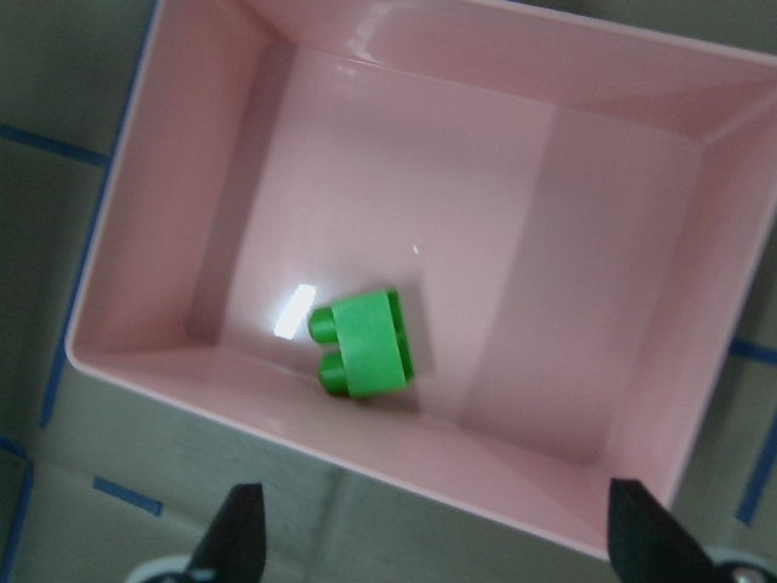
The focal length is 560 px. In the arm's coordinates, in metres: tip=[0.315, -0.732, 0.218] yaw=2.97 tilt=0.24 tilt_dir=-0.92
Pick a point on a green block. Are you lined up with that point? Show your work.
Green block: at (370, 364)
Spot straight below the gripper: (469, 394)
Gap right in the image ≈ -0.060 m
Gap up in the image ≈ 0.022 m
Image right, in the arm's axes = (cos(yaw), sin(yaw)) = (cos(2.97), sin(2.97)) = (-0.985, 0.171)
Image up, in the arm's axes = (-sin(yaw), cos(yaw)) = (-0.171, -0.985)
Move = gap right × image right + gap up × image up = -0.060 × (-0.985, 0.171) + 0.022 × (-0.171, -0.985) = (0.055, -0.032) m
New position = tip + move = (0.315, -0.732) + (0.055, -0.032) = (0.370, -0.764) m
Distance to move = √(0.055² + (-0.032)²) = 0.064 m
Lined up (within 0.02 m)? 0.064 ≥ 0.02, so no
